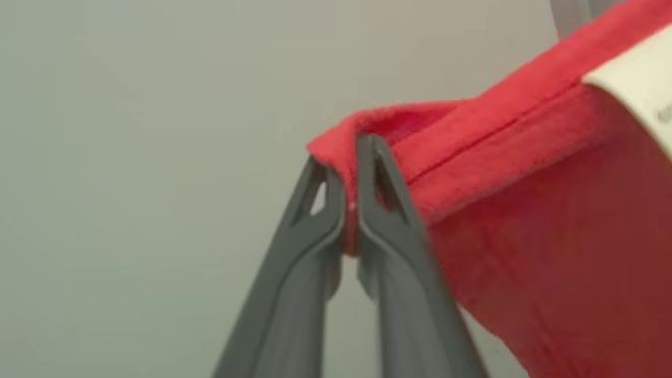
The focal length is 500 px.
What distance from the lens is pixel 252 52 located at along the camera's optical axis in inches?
14.50

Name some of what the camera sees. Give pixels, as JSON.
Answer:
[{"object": "red garment", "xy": [648, 263]}]

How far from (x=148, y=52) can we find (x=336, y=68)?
0.146 meters

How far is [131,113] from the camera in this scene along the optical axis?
15.18 inches

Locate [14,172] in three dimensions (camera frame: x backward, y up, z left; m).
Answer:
(-0.404, 0.014, 0.265)

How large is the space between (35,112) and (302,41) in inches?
8.69

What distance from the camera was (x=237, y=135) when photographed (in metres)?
0.392

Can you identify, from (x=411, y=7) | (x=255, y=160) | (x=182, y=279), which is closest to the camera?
(x=411, y=7)

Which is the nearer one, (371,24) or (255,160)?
(371,24)

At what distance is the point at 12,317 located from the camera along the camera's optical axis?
45.6cm

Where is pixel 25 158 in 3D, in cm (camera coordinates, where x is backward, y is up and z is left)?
(-39.9, 2.6, 25.3)

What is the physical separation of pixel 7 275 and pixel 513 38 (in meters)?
0.472

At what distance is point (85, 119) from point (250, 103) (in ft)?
0.439

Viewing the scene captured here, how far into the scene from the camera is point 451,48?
0.367 metres

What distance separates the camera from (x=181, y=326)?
45.5cm

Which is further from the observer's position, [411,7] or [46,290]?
[46,290]

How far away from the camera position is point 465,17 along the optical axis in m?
0.359

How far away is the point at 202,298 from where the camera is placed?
1.457ft
